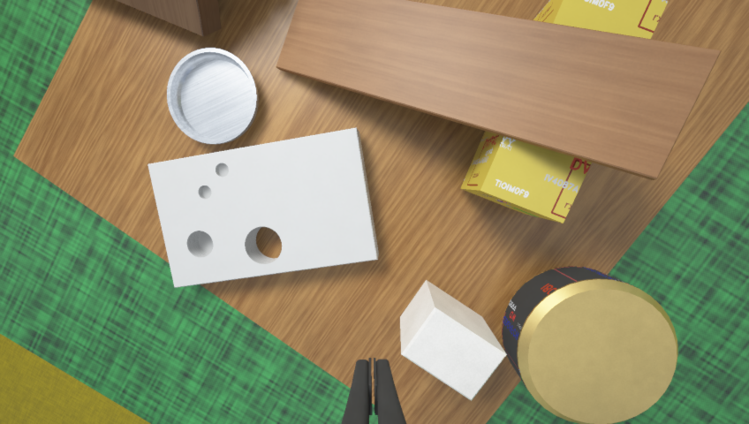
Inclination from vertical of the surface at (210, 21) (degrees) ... 0°
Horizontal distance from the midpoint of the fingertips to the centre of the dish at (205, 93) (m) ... 0.172 meters
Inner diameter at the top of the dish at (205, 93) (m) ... 0.054 meters
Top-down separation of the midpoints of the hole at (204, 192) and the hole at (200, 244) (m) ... 0.034 meters
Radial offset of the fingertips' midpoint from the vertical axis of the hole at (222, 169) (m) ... 0.133 meters
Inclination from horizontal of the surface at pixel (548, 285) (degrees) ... 90°
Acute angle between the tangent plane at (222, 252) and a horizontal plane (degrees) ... 0°
